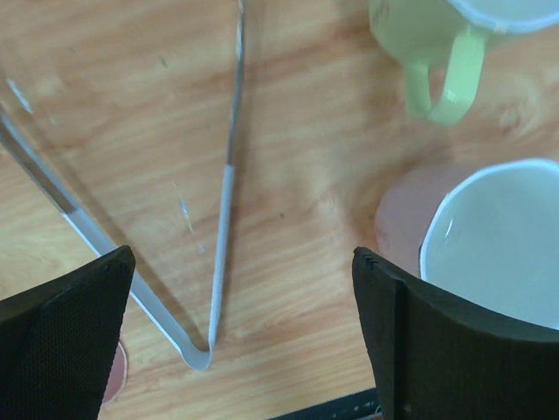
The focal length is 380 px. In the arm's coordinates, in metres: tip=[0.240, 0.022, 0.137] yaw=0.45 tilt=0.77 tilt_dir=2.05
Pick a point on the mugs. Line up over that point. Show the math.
Mugs: at (516, 236)
Where the gripper would land: (256, 218)
Offset right in the picture ≈ 0.143 m
Offset up in the picture ≈ 0.000 m
Picture right, in the arm's axes = (cos(yaw), sin(yaw)) = (cos(0.45), sin(0.45)) = (0.900, 0.435)
Picture up, in the arm's axes = (-sin(yaw), cos(yaw)) = (-0.435, 0.900)
Move = offset right * picture right + offset up * picture up = 0.143 * (0.900, 0.435) + 0.000 * (-0.435, 0.900) = (0.129, 0.062) m
New position = tip + move = (0.240, 0.022) + (0.129, 0.062) = (0.369, 0.084) m
Length of the move = sqrt(0.129^2 + 0.062^2) = 0.143 m
Lined up already (within 0.02 m)? 0.143 >= 0.02, so no
